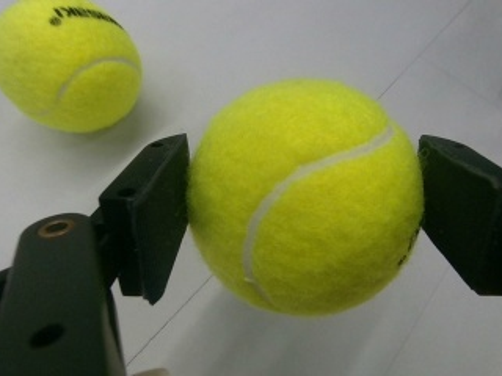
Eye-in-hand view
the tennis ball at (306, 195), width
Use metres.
Close to 0.065 metres.
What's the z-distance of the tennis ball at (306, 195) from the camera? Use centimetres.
I'd estimate 7.8 centimetres.
